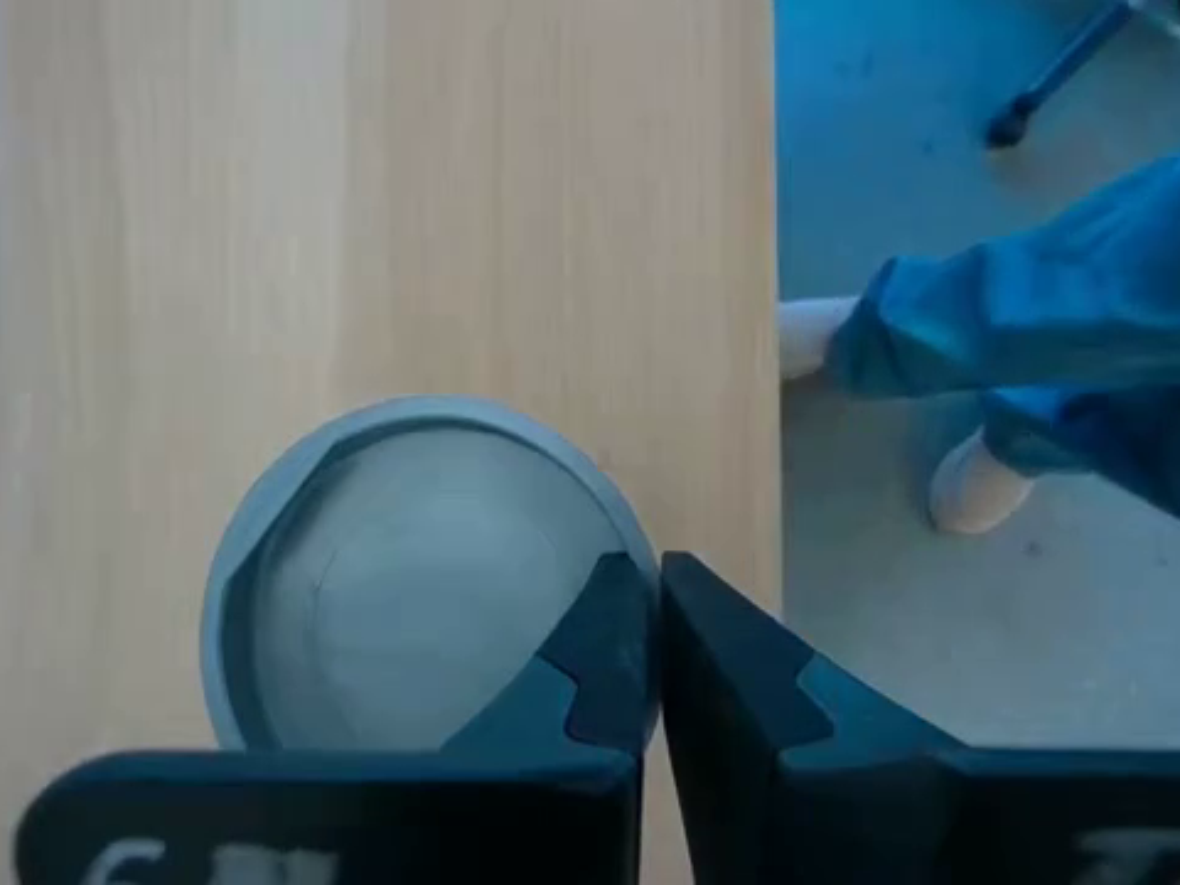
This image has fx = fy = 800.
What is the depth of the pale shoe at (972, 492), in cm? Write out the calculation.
Actual span ≈ 11.2 cm
Endpoints: (939, 465), (1004, 517)
Span in the image = sqrt((1004 - 939)^2 + (517 - 465)^2) = 83 px
Distance = focal length * actual span / span in the image = 800 * 11.2 / 83 = 108.0 cm
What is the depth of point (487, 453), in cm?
11.7
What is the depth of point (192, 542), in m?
0.188
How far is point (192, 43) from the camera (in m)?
0.198
